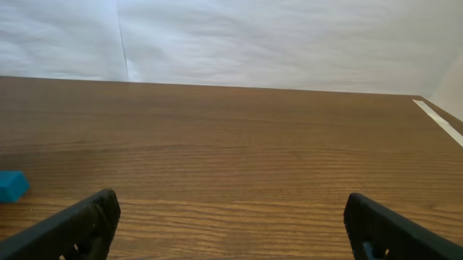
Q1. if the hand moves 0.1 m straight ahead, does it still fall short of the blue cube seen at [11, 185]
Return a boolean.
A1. true

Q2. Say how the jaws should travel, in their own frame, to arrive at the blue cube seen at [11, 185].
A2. left 0.265 m, down 0.117 m, forward 0.140 m

